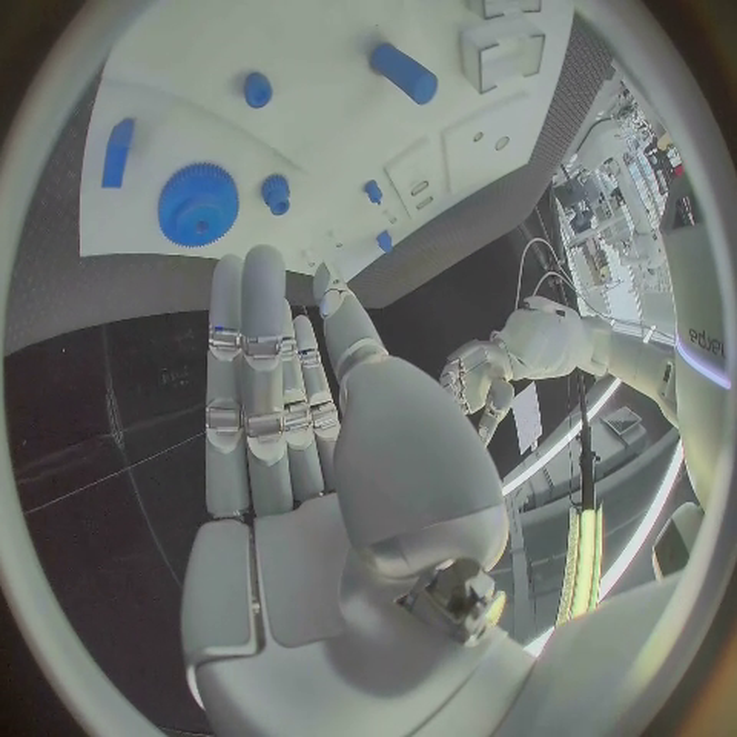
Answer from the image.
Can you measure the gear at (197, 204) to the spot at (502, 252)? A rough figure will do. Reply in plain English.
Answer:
About 862 mm, straight-line.
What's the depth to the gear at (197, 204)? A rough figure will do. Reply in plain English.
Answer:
91 mm from the camera.
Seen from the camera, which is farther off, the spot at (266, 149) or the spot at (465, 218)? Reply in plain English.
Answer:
The spot at (465, 218) is farther.
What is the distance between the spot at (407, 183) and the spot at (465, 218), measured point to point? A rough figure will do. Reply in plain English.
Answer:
Looks like 239 mm.
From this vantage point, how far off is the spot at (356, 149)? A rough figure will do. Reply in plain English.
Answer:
139 mm or so.
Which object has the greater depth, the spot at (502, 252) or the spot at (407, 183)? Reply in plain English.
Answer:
I think the spot at (502, 252).
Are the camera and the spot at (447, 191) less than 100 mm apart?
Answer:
no
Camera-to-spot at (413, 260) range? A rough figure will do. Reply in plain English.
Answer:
462 mm from the camera.
